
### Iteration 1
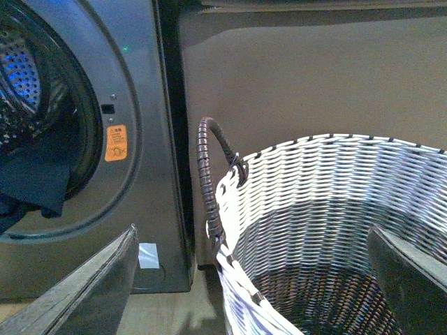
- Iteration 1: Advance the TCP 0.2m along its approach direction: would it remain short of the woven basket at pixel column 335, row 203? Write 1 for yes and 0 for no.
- 1

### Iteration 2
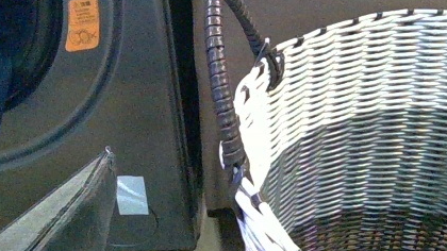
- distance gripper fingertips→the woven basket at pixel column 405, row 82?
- about 0.386m

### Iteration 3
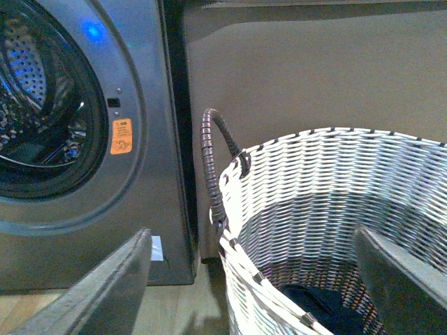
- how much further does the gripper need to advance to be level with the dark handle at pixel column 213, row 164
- about 0.117m
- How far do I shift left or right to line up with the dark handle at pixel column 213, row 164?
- left: 0.017m
